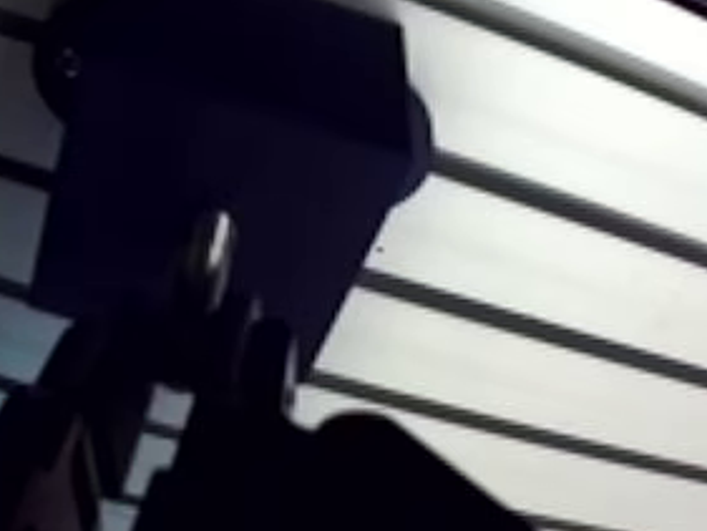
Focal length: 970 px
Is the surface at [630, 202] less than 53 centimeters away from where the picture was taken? Yes
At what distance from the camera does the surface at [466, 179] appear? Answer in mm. Maybe 298 millimeters.
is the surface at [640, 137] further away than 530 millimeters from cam No
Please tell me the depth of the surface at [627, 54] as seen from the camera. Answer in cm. 27.3 centimeters.
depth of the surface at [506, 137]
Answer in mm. The surface at [506, 137] sits about 284 millimeters away.
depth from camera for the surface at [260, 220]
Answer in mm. Approximately 217 millimeters.
